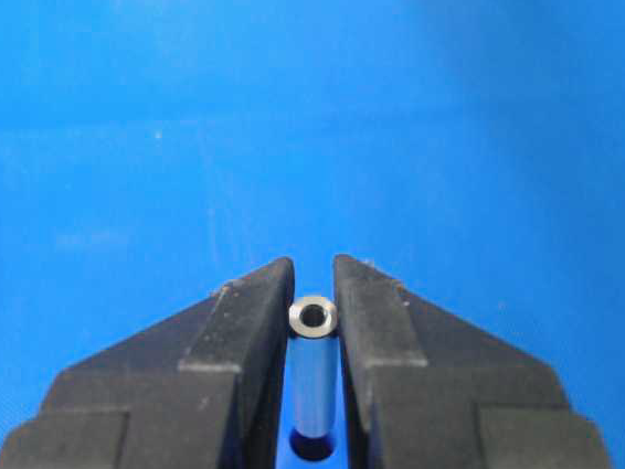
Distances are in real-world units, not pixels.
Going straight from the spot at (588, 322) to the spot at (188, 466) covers 241mm.
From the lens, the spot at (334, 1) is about 397mm away.
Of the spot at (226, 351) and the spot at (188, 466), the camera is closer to the spot at (188, 466).
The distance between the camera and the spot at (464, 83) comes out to 361mm.
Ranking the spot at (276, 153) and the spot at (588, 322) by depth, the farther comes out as the spot at (276, 153).
